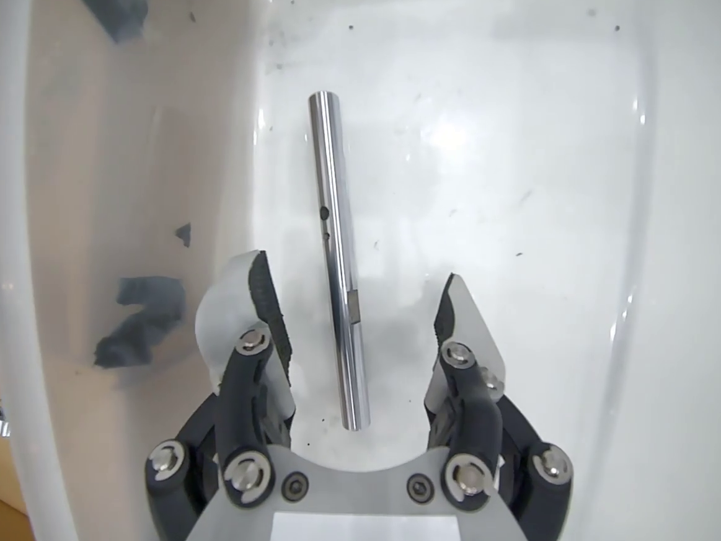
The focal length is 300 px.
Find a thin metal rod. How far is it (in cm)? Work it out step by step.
Position in the image: (335, 255)
Edges: (322, 91), (358, 430)
Size in pixels = √((358 - 322)² + (430 - 91)²) = 341 px
Physical size ≈ 16.4 cm
Distance = focal length · physical size / size in pixels = 300 · 16.4 / 341 = 14.4 cm
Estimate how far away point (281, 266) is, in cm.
14.9
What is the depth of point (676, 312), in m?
0.120
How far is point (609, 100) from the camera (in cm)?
11.5
